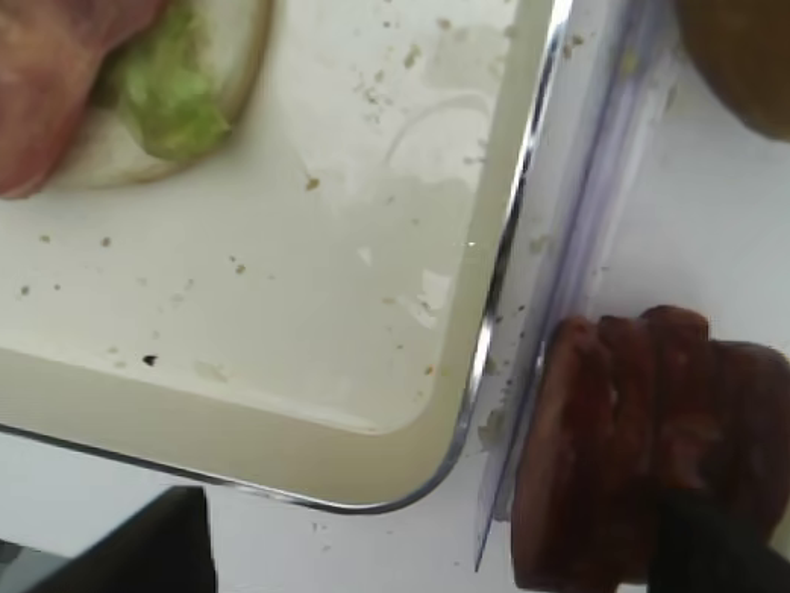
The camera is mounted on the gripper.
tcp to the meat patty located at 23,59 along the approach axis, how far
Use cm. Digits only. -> 6.9
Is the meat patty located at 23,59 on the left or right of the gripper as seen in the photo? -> left
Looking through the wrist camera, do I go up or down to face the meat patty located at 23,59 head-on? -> up
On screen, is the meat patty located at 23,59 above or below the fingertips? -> above
